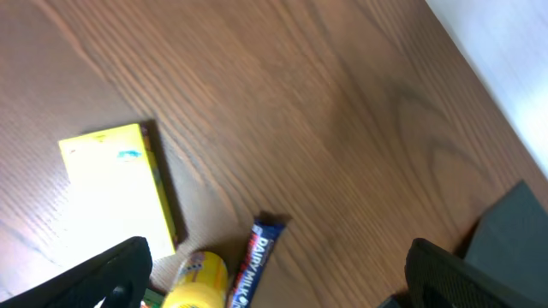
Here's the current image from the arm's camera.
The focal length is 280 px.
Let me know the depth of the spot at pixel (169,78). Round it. 31 centimeters from the camera.
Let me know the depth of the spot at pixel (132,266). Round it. 8 centimeters from the camera.
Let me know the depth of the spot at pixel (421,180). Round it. 36 centimeters from the camera.
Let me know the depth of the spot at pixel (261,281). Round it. 35 centimeters from the camera.
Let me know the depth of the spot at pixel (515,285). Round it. 39 centimeters from the camera.
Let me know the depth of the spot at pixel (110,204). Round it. 29 centimeters from the camera.
